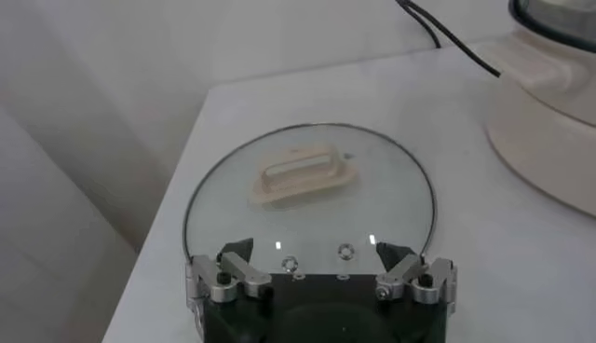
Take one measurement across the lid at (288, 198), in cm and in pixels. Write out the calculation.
Physical span: about 28.3 cm
Endpoints: (192, 198), (434, 198)
Span in the image = 434 - 192 = 242 px
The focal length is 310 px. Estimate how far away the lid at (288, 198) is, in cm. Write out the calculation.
Depth = focal length * physical span / span in the image = 310 * 28.3 / 242 = 36.3 cm
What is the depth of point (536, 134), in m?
0.291
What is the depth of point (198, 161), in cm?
44.5
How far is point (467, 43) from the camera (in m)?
0.588
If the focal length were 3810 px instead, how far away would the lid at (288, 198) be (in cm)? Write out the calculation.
Depth = focal length * physical span / span in the image = 3810 * 28.3 / 242 = 445.5 cm
